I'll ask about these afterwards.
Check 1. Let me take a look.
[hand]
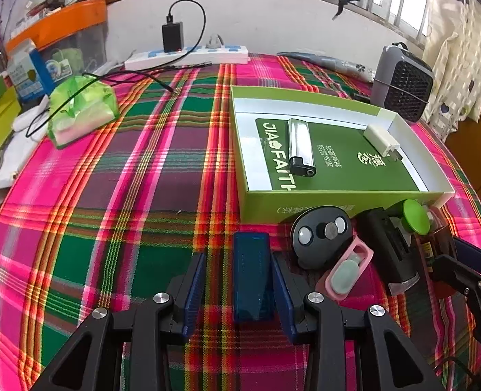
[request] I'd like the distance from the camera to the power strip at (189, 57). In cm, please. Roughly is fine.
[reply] 34
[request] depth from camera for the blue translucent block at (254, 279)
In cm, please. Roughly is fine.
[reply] 11
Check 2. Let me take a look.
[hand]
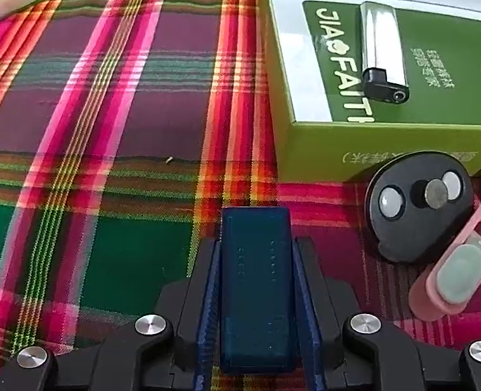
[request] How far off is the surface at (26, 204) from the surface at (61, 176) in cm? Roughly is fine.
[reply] 2
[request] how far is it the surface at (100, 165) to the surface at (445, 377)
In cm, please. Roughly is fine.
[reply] 14
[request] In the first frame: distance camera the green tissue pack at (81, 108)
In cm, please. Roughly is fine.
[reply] 17
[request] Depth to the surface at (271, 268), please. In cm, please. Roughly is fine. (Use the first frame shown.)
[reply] 11
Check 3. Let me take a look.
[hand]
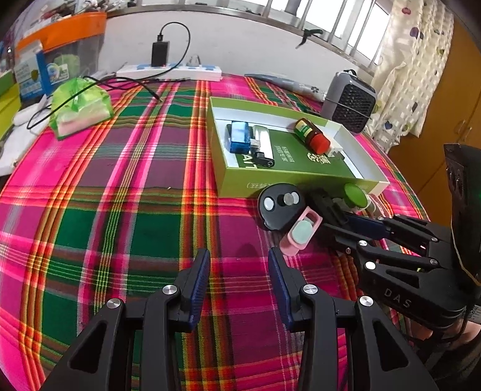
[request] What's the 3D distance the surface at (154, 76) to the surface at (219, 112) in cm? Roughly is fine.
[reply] 24
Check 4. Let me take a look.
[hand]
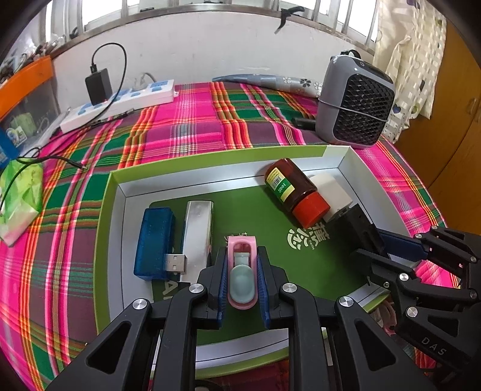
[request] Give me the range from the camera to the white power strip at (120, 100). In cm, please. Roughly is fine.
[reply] 24
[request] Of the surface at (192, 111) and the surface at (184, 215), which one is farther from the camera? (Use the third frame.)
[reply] surface at (192, 111)
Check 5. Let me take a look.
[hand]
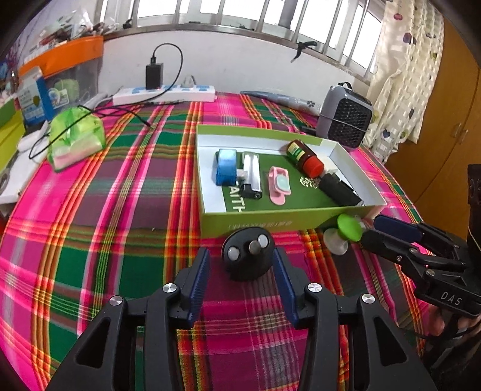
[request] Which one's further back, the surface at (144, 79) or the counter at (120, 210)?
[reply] surface at (144, 79)
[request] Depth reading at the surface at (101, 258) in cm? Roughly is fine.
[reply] 12
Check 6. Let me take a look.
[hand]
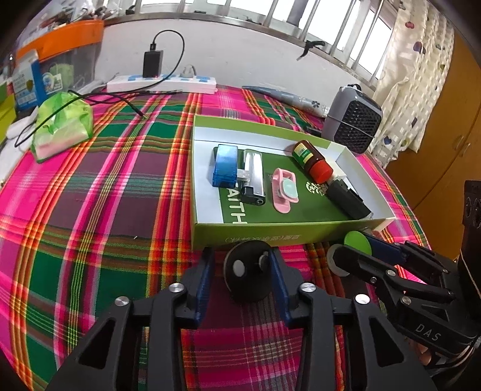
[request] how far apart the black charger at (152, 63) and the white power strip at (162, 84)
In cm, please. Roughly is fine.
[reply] 6
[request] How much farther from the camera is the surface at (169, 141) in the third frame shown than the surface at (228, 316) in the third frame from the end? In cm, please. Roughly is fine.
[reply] 10
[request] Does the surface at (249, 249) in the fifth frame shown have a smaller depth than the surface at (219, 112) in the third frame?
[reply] Yep
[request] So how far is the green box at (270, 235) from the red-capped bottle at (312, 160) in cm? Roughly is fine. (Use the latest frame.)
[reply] 13
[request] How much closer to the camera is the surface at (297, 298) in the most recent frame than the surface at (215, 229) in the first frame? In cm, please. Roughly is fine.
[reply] 7
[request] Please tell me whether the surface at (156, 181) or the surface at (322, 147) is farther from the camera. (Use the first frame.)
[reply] surface at (322, 147)
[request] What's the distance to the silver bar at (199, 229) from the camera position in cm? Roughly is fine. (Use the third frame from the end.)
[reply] 13
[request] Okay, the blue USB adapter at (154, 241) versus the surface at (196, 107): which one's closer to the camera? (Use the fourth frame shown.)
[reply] blue USB adapter at (154, 241)
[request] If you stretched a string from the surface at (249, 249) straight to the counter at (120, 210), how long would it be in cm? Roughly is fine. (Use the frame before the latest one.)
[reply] 13
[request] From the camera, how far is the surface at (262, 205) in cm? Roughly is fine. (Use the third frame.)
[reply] 15
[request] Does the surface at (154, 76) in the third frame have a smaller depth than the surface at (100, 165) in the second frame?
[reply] Nope
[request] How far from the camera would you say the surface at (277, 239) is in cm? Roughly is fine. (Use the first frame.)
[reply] 14
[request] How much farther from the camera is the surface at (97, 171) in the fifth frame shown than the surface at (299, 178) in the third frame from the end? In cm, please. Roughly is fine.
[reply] 5
